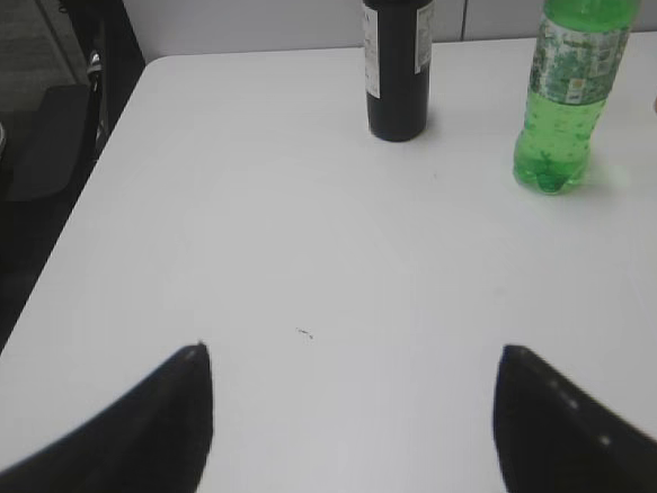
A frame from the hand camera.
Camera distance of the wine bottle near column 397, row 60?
46.0 centimeters
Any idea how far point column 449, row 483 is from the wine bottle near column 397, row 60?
32.5 centimeters
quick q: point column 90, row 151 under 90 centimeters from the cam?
yep
